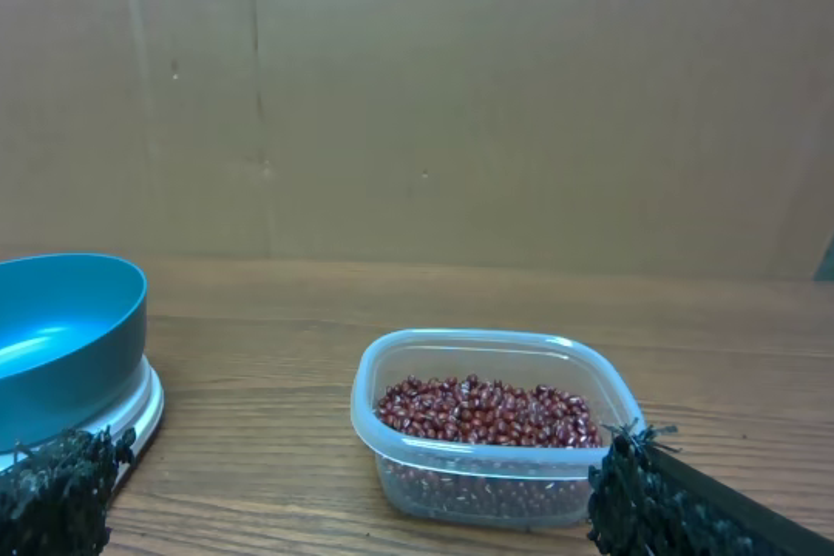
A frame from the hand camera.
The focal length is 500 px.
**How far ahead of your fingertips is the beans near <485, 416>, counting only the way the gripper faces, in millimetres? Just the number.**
174

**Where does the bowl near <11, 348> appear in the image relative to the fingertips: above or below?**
Above.

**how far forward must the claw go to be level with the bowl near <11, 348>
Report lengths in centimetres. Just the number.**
24.5

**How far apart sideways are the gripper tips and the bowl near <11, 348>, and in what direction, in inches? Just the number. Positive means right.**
-10.5

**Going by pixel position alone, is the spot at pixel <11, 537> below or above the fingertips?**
Below.

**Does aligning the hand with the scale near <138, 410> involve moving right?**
No.

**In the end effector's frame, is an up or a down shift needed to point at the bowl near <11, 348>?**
down

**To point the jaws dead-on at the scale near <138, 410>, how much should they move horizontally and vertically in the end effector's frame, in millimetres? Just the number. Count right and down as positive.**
[-152, 151]

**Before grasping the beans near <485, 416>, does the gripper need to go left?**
No.

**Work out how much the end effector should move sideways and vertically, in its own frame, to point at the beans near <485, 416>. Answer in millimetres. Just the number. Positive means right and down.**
[75, 136]

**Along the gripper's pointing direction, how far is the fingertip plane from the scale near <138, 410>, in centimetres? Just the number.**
19.6

